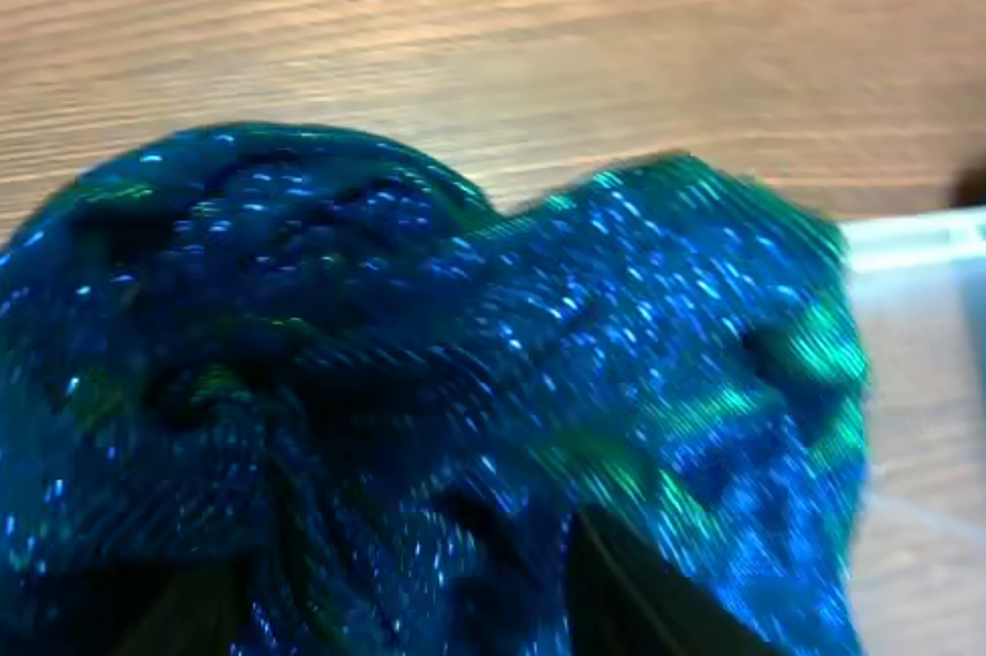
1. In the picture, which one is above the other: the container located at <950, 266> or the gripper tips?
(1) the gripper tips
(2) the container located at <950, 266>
2
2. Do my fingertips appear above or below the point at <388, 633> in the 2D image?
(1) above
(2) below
1
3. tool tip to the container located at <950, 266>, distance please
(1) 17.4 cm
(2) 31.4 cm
2
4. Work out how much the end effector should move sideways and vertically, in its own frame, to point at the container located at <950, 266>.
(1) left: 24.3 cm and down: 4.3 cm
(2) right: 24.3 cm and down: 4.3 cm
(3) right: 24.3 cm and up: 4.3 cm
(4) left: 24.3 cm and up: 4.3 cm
2
